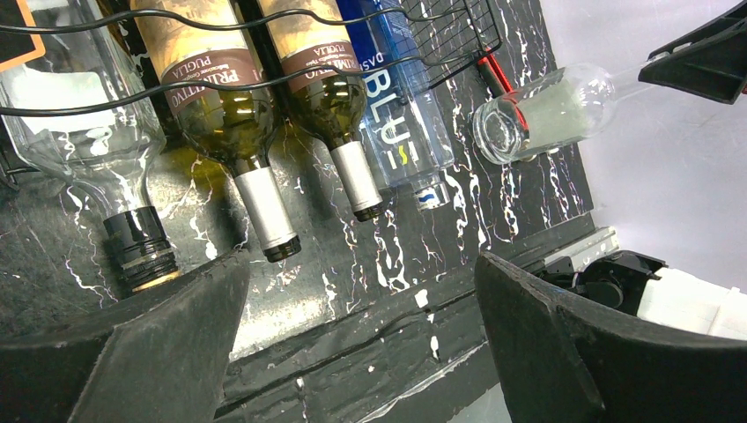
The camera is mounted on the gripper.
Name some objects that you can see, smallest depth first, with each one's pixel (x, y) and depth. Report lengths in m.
clear glass bottle: [108, 155]; 0.221 m
green wine bottle: [236, 129]; 0.265 m
green wine bottle: [329, 106]; 0.316 m
clear glass bottle: [403, 127]; 0.361 m
clear glass bottle: [572, 104]; 0.444 m
black wire rack: [451, 36]; 0.544 m

